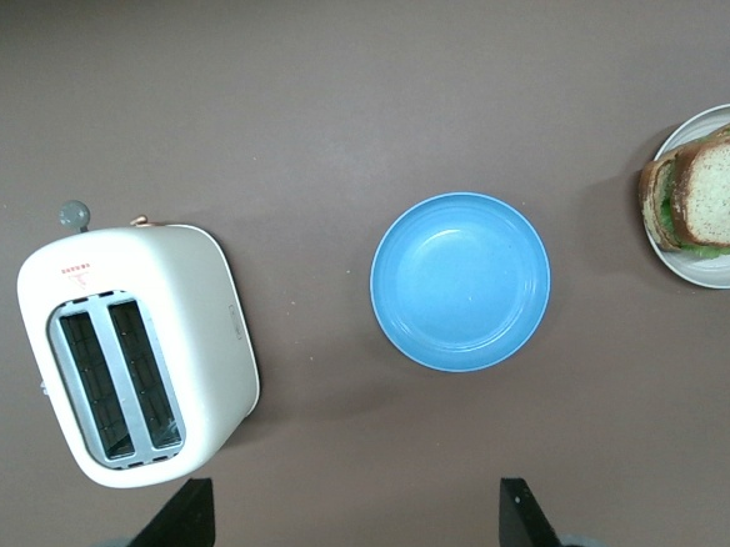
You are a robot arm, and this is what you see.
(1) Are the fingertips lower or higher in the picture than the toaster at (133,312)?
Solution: Lower
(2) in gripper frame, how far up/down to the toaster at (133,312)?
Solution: Up 1.3 inches
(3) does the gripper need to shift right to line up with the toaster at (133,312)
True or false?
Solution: False
